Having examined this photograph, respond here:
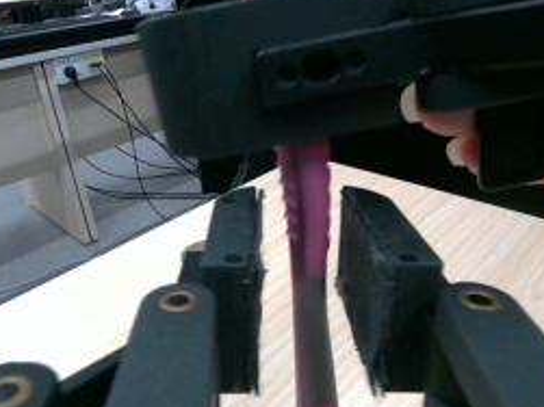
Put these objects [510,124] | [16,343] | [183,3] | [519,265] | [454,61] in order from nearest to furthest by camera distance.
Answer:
1. [454,61]
2. [510,124]
3. [16,343]
4. [519,265]
5. [183,3]

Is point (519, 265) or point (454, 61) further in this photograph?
point (519, 265)

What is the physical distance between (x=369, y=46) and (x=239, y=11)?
0.056 feet

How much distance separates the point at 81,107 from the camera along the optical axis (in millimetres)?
1536

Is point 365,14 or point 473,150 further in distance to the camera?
point 473,150

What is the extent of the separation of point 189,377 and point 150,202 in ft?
6.42

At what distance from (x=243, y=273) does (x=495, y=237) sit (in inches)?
16.85

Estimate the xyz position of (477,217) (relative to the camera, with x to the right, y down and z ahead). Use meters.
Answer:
(0.212, 0.014, 0.490)

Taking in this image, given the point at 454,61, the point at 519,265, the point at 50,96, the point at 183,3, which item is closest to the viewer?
the point at 454,61

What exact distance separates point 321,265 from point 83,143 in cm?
164.4

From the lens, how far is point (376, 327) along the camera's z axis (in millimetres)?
93

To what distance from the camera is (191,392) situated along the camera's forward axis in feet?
0.21

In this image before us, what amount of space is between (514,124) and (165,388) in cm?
7.6

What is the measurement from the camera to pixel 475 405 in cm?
6.8

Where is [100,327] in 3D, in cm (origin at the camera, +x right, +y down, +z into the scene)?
(-14.0, 10.2, 38.3)

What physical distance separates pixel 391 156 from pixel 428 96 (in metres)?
1.29

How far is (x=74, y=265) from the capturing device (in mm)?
1637

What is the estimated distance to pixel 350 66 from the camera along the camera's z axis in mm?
61

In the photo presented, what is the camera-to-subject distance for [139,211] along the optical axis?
6.251 ft

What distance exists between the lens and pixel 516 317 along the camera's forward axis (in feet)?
0.26

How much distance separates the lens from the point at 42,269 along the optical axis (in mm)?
1627

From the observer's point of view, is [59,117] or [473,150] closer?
[473,150]

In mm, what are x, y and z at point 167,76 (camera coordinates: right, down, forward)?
(-14, -17, 61)
